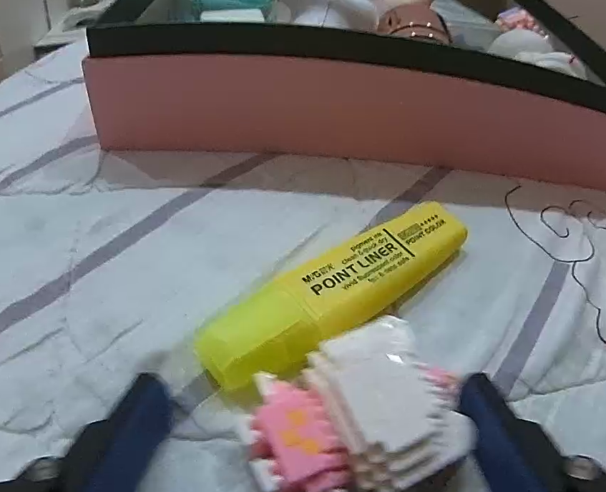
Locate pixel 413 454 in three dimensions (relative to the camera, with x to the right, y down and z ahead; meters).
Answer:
(0.026, 0.048, 0.092)

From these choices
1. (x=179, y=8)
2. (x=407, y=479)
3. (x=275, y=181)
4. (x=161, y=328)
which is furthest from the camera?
(x=179, y=8)

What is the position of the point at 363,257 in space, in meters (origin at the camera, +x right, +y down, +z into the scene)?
(0.019, 0.003, 0.137)

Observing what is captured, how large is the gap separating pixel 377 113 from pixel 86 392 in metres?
0.148

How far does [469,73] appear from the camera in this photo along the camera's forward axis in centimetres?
16.0

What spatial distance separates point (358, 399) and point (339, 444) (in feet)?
0.039

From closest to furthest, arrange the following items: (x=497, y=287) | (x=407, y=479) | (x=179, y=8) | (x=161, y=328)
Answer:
(x=407, y=479)
(x=161, y=328)
(x=497, y=287)
(x=179, y=8)

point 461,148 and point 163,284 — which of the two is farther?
point 461,148

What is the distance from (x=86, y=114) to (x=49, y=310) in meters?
0.117

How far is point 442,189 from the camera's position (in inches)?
7.18

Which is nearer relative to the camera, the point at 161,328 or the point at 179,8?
the point at 161,328

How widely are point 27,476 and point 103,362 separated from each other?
5.3 cm

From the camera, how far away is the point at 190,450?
0.102 meters

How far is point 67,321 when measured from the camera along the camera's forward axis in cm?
12.2

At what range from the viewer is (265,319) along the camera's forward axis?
11.7cm

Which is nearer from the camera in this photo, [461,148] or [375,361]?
[375,361]

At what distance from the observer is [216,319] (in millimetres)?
119

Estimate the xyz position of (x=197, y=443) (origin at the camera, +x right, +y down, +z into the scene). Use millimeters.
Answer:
(-27, 51, 104)

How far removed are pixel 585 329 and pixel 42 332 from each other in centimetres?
18.9

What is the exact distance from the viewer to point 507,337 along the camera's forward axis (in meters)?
0.135

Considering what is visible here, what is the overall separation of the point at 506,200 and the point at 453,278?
5.9 centimetres

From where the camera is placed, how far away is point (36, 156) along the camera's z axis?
0.172 metres

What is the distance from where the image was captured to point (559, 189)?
0.195m
